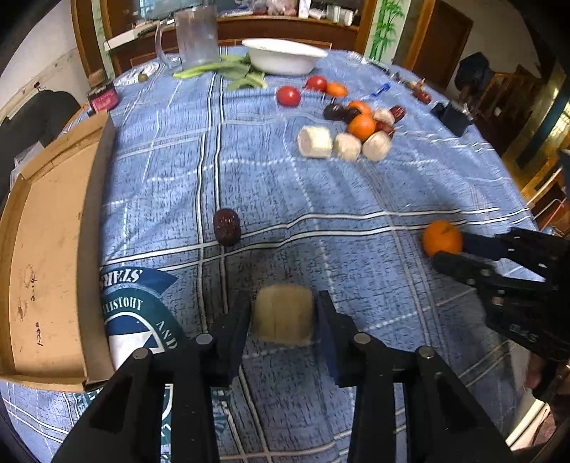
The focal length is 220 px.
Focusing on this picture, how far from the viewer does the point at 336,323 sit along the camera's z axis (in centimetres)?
8.8

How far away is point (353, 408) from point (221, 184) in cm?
19.2

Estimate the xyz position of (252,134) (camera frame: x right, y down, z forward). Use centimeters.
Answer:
(-3.2, -10.8, 20.4)

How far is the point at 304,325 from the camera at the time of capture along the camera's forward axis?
103 millimetres

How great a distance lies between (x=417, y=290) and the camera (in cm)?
14.4

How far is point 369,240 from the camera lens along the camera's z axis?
0.161 meters

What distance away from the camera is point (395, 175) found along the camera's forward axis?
20.1 cm

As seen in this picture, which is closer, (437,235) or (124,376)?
(124,376)

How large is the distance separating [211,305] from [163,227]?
0.243ft

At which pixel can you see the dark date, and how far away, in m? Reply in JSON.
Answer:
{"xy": [226, 227], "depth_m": 0.144}

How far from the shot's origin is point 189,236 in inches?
5.92

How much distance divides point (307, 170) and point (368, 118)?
0.330 feet

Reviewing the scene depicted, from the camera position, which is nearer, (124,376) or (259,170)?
(124,376)

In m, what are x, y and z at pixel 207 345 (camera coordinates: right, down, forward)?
(-0.029, 0.040, 0.072)

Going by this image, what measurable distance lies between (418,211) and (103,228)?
29.3 cm

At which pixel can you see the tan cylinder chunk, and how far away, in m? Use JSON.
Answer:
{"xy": [283, 315], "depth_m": 0.104}

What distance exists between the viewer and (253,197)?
0.558ft

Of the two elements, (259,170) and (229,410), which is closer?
(229,410)

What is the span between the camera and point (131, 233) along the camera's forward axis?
145 millimetres

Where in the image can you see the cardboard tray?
(46, 246)
